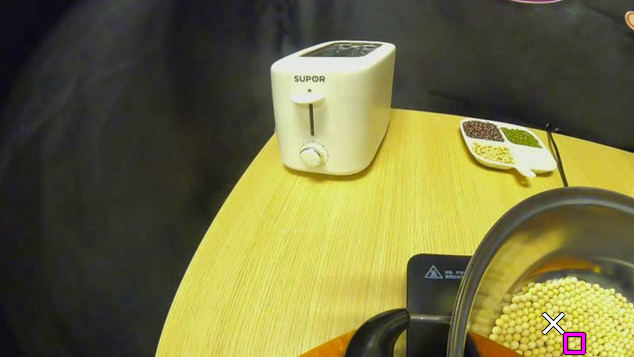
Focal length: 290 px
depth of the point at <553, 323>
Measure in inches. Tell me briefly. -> The distance from the camera to the point at <553, 323> is 4.7in.
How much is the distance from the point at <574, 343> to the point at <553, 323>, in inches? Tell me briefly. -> The distance of the point at <574, 343> from the point at <553, 323> is about 1.0in.
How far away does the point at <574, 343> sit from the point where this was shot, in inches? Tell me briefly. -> Along the camera's viewing axis, the point at <574, 343> is 3.9in out.
